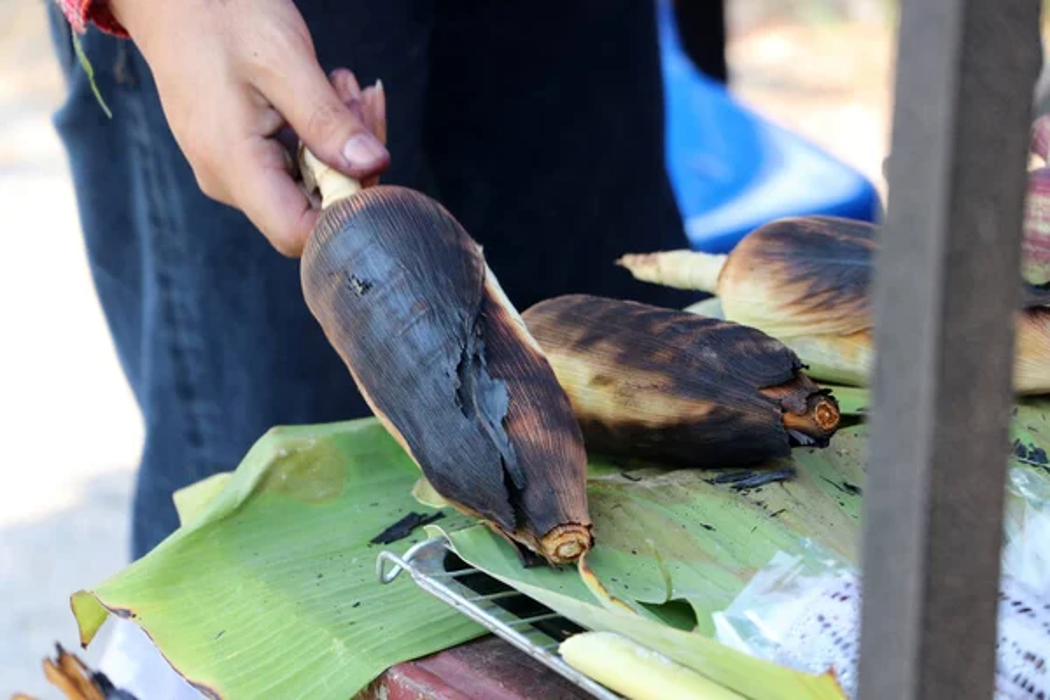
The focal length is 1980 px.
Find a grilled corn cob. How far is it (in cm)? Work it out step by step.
Pixel: (447, 363)
Opposite edges: (303, 149), (576, 559)
Size in pixels = √((576 - 303)² + (559 - 149)²) = 493 px
Real size ≈ 21.5 cm
Depth = focal length × real size / size in pixels = 1980 × 21.5 / 493 = 86.3 cm
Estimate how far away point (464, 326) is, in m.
0.87
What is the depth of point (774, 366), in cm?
91.0
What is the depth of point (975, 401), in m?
0.61
